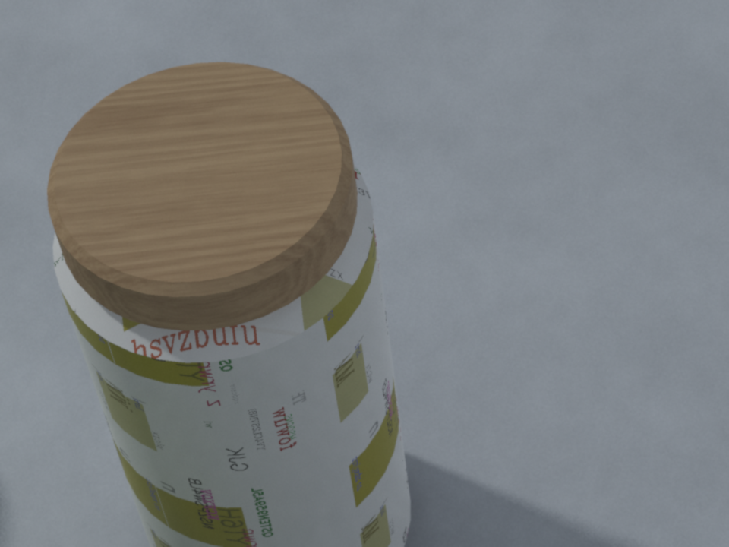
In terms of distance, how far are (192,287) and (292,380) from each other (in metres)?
0.036

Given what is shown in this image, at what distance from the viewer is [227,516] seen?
425 mm

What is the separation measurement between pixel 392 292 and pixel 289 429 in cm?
14.0

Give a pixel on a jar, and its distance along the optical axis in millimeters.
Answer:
(232,311), 370 millimeters

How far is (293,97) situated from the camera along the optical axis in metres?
0.392

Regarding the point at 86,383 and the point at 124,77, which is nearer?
the point at 86,383

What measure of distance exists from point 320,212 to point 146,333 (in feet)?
0.139

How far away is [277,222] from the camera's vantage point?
1.220 ft

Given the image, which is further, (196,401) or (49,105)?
(49,105)

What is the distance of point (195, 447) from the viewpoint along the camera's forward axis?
40.4cm

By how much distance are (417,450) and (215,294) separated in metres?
0.152

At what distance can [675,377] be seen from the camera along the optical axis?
0.512m

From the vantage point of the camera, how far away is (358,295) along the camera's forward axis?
39.1cm

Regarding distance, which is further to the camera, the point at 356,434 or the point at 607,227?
the point at 607,227

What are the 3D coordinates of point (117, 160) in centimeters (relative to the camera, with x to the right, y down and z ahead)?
(-5.0, -2.3, 38.5)

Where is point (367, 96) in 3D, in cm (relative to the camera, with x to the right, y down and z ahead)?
(0.1, -5.4, 58.4)

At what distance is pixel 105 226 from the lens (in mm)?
375

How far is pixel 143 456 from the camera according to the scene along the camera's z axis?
41.8 cm
